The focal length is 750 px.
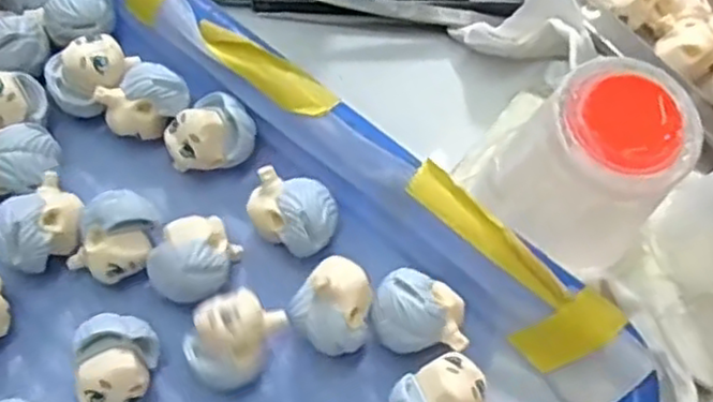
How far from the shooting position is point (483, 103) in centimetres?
27.8

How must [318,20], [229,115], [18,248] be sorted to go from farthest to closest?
[318,20] > [229,115] > [18,248]

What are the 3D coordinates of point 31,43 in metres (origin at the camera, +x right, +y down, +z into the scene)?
(-0.109, -0.053, 0.248)

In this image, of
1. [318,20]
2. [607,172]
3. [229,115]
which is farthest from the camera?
[318,20]

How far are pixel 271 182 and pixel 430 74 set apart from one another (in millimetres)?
85

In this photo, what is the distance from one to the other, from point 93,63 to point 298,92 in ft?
0.222

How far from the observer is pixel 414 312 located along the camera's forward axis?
21.6cm

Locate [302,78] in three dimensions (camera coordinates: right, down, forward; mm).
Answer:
(-17, -39, 239)

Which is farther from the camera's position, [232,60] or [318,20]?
[318,20]

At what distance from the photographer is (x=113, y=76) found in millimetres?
243

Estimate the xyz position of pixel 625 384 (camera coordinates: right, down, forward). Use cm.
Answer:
(7.5, 5.1, 21.1)

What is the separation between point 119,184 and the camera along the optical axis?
0.808ft

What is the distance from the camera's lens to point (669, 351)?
223mm

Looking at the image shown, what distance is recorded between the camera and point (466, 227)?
8.82 inches

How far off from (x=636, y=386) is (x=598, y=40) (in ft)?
0.412

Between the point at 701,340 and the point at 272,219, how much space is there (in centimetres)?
14.0

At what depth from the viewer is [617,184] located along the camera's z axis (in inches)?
7.66

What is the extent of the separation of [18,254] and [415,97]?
0.484ft

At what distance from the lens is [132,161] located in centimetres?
25.2

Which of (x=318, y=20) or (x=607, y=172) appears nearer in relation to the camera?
(x=607, y=172)

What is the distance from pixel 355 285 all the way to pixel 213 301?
4.1 centimetres

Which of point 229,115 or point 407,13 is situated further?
point 407,13

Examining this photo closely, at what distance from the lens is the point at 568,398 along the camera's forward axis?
0.223m
